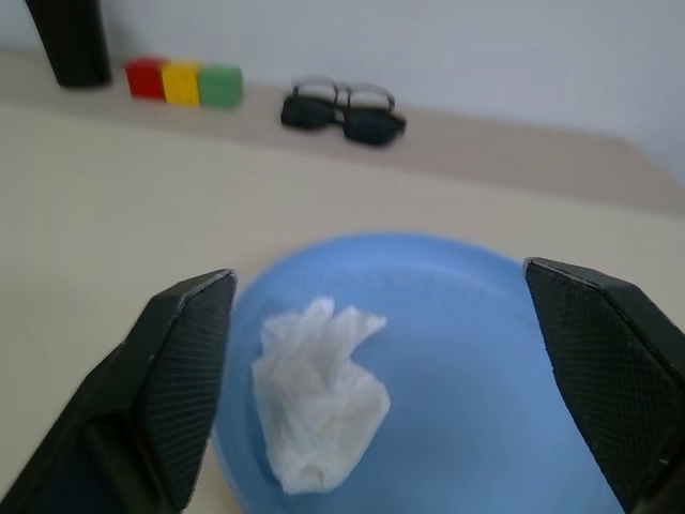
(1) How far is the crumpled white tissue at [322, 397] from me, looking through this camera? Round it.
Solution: Maybe 19cm.
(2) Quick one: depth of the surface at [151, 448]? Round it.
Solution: It's about 6cm away.
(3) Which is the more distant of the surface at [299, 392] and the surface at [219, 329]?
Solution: I'd go with the surface at [299, 392].
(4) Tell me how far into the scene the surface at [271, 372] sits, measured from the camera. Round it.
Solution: 19cm, roughly.
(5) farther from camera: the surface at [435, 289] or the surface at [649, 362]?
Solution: Looks like the surface at [435, 289].
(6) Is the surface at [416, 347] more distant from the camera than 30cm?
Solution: No.
